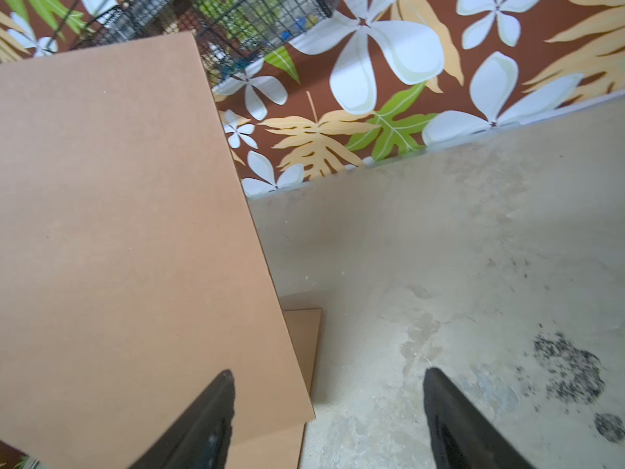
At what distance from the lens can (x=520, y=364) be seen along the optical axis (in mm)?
251

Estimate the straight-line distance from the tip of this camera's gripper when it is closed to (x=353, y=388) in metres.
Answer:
0.263

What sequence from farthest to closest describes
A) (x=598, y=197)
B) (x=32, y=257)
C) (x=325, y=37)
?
(x=325, y=37) → (x=598, y=197) → (x=32, y=257)

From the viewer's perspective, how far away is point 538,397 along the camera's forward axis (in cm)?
23.2

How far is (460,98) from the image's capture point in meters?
0.423

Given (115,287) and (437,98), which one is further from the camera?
(437,98)

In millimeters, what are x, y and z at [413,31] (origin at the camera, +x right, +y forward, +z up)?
(147, 372, 274)

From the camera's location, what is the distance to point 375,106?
474 mm

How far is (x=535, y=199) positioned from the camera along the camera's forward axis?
328 mm

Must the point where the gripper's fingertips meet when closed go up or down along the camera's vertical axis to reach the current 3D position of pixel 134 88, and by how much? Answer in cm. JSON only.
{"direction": "up", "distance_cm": 11.8}

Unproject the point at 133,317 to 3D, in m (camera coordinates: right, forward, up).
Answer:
(-0.123, 0.190, -0.054)

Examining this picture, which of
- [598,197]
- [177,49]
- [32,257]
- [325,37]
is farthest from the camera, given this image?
[325,37]

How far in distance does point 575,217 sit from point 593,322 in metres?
0.120

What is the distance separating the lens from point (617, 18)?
29.3 cm

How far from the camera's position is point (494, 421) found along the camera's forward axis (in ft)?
0.782

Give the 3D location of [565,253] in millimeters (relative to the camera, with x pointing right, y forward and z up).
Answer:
(285, 279, -20)

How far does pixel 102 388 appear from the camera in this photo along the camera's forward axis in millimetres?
207

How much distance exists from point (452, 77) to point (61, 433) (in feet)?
1.930

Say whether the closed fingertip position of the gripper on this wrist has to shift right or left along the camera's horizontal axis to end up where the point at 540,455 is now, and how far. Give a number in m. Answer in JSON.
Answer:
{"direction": "right", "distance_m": 0.187}

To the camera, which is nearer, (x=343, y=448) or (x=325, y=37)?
(x=343, y=448)

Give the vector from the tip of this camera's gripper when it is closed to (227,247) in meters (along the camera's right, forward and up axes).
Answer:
(-0.062, 0.083, 0.042)

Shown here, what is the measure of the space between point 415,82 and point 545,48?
17.0cm

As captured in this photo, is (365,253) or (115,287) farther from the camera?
(365,253)

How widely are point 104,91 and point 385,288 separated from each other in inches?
13.55

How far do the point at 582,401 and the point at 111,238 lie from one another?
1.255 ft

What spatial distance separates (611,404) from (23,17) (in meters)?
0.989

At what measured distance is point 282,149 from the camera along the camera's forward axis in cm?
61.2
